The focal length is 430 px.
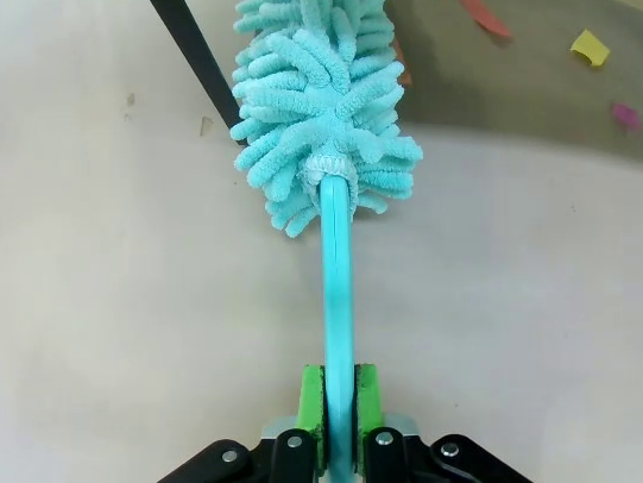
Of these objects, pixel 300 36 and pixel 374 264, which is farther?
pixel 374 264

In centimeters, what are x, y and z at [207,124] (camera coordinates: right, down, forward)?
(-7.0, -7.3, 25.3)

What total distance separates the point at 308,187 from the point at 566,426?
0.212m

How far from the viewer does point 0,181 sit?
255mm

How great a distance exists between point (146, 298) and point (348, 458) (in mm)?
164

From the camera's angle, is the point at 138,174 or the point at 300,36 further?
the point at 138,174

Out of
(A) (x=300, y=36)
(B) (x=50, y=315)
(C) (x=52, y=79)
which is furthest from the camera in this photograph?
(C) (x=52, y=79)

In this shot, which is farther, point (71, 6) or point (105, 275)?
point (71, 6)

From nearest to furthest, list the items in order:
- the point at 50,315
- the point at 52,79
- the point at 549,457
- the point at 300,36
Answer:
1. the point at 300,36
2. the point at 549,457
3. the point at 50,315
4. the point at 52,79

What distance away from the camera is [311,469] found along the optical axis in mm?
91

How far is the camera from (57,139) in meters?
0.257

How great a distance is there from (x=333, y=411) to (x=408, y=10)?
0.852ft

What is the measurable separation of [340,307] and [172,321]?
0.139m

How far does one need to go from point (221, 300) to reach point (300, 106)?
0.133m

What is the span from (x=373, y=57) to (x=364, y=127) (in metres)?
0.029

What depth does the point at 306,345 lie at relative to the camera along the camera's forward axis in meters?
0.229

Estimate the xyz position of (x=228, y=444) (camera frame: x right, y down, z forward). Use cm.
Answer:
(-2.4, 5.1, 9.8)

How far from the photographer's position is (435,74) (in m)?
0.253

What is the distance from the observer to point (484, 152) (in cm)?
24.3

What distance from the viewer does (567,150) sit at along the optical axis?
24.1cm

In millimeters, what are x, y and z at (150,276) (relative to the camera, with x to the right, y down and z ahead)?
(-101, 20, 239)

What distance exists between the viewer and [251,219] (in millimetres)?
242

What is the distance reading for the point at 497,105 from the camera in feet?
0.816
